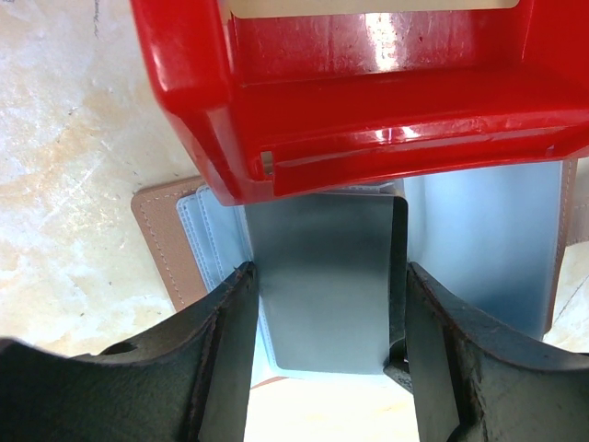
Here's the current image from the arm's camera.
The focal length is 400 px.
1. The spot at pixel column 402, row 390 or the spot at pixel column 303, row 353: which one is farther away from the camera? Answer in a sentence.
Between the spot at pixel column 402, row 390 and the spot at pixel column 303, row 353, the more distant from the lens is the spot at pixel column 402, row 390.
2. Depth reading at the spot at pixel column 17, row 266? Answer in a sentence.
The spot at pixel column 17, row 266 has a depth from the camera of 5.7 inches.
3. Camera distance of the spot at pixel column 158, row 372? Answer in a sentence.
The spot at pixel column 158, row 372 sits 2.4 inches from the camera.
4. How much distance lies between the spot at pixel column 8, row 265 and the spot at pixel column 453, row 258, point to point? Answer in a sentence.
The 3D distance between the spot at pixel column 8, row 265 and the spot at pixel column 453, row 258 comes to 6.2 inches.
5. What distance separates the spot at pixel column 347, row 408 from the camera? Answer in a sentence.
The estimated depth of the spot at pixel column 347, row 408 from the camera is 8.5 inches.
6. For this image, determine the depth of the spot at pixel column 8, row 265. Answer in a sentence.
The spot at pixel column 8, row 265 lies at roughly 5.7 inches from the camera.
